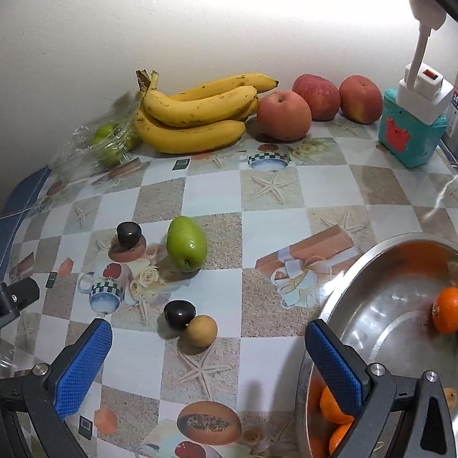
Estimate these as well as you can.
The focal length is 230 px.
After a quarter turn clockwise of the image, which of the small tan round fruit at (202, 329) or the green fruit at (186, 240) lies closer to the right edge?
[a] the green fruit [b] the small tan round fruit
a
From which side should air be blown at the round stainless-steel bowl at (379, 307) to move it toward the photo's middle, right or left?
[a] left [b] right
b
